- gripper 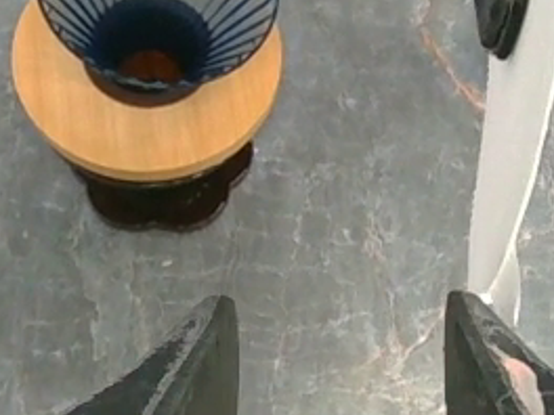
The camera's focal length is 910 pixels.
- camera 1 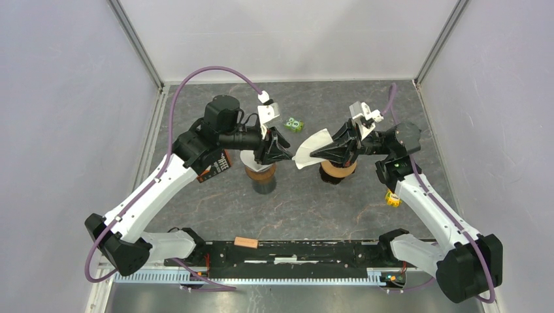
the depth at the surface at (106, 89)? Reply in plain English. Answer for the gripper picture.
40.6 cm, roughly.
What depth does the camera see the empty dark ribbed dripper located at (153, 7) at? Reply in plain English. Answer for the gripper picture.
Maybe 42.1 cm.
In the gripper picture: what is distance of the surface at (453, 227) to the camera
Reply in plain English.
Maybe 49.3 cm.
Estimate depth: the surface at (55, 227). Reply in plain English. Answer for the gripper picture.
About 48.3 cm.
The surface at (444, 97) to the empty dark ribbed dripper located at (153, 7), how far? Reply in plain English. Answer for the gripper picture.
Around 18.5 cm.
